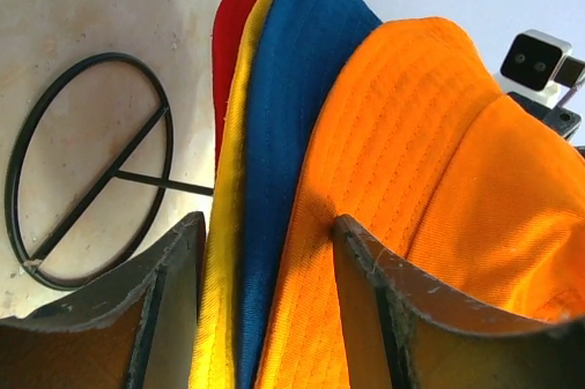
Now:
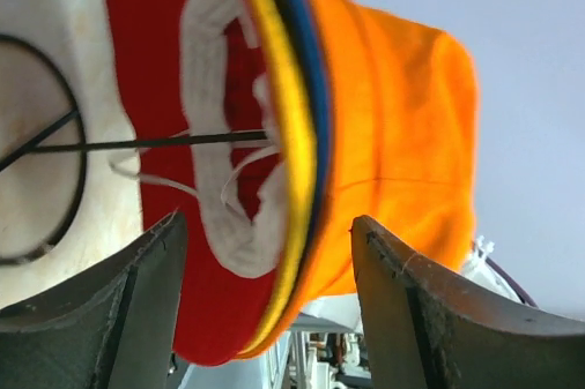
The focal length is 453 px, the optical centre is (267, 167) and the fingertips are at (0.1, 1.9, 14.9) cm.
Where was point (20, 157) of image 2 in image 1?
[110, 179]
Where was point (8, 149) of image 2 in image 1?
[101, 171]
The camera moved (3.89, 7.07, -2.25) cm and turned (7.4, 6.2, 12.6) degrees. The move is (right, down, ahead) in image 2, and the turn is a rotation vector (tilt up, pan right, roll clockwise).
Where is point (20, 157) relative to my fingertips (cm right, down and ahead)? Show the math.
Match in image 1: (110, 179)
Lens distortion: small
Without the rotation = (110, 179) rotated by (-7.4, -6.2, -12.6) degrees = (63, 281)
Disparity in y = 281 − 157 = 124 px
Pixels from centre = 281 − 167 = 114 px
Depth = (focal length × move down − pixels from centre × move ahead) ÷ disparity = (453 × 7.07 − 114 × (-2.25)) ÷ 124 = (3202.71 − (-256.5)) ÷ 124 = 3459.21 ÷ 124 = 27.9 cm
Right of the camera ≈ -15.4 cm
Down from the camera ≈ -0.6 cm
From the fingertips = (right, down, depth) − fingertips = (-15.4, -0.6, 27.9) − (0.1, 1.9, 14.9) = (-15.5, -2.5, 13.0) cm
Would the fingertips close on that exact spot? no
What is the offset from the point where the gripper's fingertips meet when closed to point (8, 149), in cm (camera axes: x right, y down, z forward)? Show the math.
Match in image 1: (101, 171)
Lens distortion: small
Without the rotation = (101, 171) rotated by (-7.4, -6.2, -12.6) degrees = (52, 275)
Disparity in y = 275 − 149 = 126 px
Pixels from centre = 275 − 167 = 108 px
Depth = (focal length × move down − pixels from centre × move ahead) ÷ disparity = (453 × 7.07 − 108 × (-2.25)) ÷ 126 = (3202.71 − (-243)) ÷ 126 = 3445.71 ÷ 126 = 27.3 cm
Right of the camera ≈ -15.8 cm
Down from the camera ≈ -1.1 cm
From the fingertips = (right, down, depth) − fingertips = (-15.8, -1.1, 27.3) − (0.1, 1.9, 14.9) = (-15.9, -3.0, 12.4) cm
Would the fingertips close on that exact spot? no
